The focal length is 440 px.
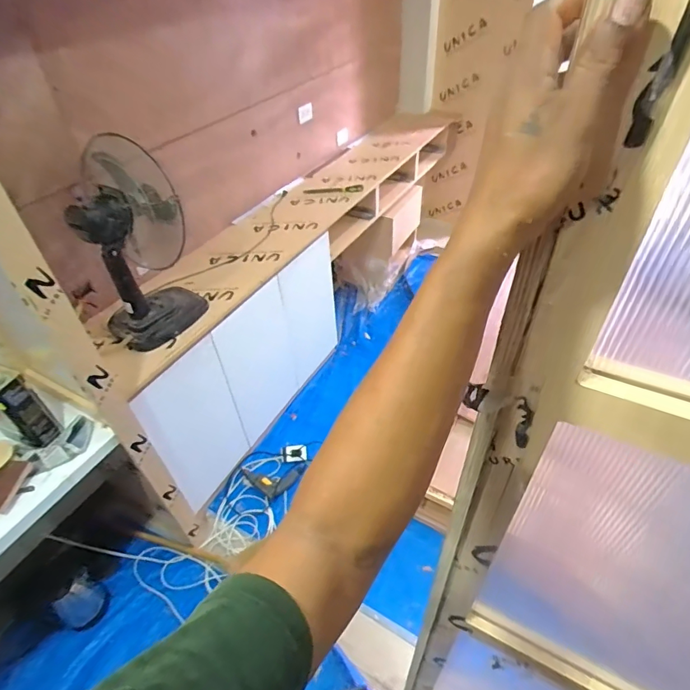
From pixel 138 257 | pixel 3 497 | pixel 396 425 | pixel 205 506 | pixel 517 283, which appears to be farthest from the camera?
pixel 205 506

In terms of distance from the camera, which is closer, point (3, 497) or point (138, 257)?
point (3, 497)

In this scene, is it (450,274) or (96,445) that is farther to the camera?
(96,445)

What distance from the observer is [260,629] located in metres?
0.242

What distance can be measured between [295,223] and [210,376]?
847mm

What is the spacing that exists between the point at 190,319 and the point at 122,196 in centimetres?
48.4

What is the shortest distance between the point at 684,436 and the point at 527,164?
0.921 feet

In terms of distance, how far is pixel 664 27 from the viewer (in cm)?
22.6

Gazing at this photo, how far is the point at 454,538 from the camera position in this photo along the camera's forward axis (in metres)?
0.631

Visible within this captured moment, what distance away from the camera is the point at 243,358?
187.4 cm

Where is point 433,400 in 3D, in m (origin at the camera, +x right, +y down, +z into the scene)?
(0.061, 0.038, 0.305)

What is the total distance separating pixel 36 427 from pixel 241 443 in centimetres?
89.3

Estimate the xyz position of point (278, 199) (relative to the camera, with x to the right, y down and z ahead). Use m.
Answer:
(-0.334, -0.734, 2.228)

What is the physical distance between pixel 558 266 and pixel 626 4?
158 millimetres

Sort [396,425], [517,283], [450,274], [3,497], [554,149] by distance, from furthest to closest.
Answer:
[3,497]
[517,283]
[396,425]
[450,274]
[554,149]

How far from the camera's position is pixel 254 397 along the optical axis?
80.78 inches

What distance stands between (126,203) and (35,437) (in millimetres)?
740

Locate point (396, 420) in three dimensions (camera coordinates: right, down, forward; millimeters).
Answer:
(35, 52, 305)

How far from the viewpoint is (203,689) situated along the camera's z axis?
217 mm

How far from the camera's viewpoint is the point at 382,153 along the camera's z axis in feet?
8.936

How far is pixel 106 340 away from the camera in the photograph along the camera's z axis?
155.9 centimetres

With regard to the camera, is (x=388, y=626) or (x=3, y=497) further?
(x=388, y=626)

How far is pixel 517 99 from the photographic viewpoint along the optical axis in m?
0.251
